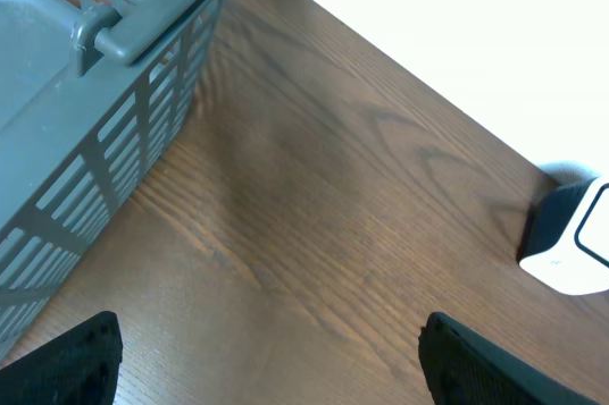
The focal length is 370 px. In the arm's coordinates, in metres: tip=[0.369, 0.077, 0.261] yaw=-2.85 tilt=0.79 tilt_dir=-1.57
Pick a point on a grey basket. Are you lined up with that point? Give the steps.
Grey basket: pixel (30, 162)
Where the gripper would land if lowered straight down: (186, 317)
Gap right in the image ≈ -0.062 m
Gap up in the image ≈ 0.041 m
Image right, in the arm's axes = (cos(yaw), sin(yaw)) = (cos(-2.85), sin(-2.85)) = (-0.958, -0.287)
Image up, in the arm's axes = (-sin(yaw), cos(yaw)) = (0.287, -0.958)
Move = gap right * image right + gap up * image up = -0.062 * (-0.958, -0.287) + 0.041 * (0.287, -0.958) = (0.071, -0.021) m
Goal = tip + move = (0.369, 0.077) + (0.071, -0.021) = (0.440, 0.056) m
Distance to move = sqrt(0.071^2 + (-0.021)^2) = 0.074 m
Lined up (within 0.02 m)? 0.074 >= 0.02, so no
